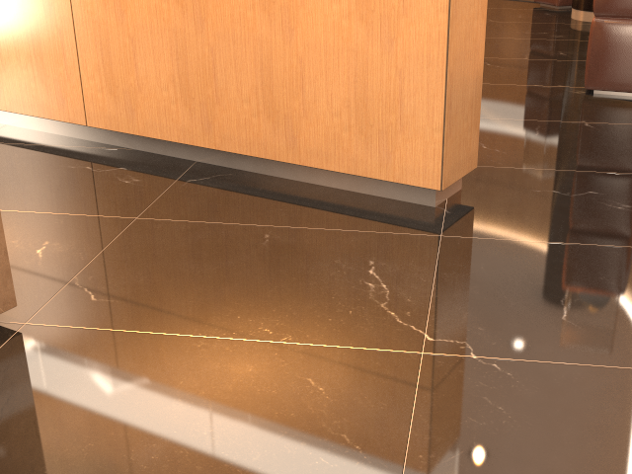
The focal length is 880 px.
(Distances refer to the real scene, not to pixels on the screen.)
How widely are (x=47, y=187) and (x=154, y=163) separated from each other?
22.7 inches

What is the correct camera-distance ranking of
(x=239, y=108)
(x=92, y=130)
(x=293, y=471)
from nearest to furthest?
(x=293, y=471)
(x=239, y=108)
(x=92, y=130)

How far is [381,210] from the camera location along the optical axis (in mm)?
3946

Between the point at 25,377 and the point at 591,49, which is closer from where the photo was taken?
the point at 25,377

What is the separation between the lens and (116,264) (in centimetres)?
344

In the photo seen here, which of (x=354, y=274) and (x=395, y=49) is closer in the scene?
(x=354, y=274)

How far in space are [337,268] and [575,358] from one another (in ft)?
3.38

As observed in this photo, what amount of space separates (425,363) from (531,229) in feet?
4.12

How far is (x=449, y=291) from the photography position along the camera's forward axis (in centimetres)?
316

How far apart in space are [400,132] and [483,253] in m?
0.73

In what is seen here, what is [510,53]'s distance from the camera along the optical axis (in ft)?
24.4

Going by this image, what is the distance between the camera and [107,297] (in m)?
3.16

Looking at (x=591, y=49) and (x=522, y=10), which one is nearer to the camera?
(x=591, y=49)

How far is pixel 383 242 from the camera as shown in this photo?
3.60m

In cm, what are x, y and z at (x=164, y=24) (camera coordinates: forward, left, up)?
(441, 74, 104)

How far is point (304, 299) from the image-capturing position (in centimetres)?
312

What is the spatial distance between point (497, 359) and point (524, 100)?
3546mm

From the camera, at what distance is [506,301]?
3.07 m

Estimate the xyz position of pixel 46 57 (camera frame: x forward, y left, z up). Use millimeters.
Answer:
(4929, 1465, 975)

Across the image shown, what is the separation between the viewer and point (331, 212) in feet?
12.9

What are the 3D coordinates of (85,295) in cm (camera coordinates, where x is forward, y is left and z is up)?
(318, 82, -21)

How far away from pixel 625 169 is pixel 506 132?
863mm

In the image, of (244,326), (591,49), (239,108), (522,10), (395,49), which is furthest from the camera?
(522,10)
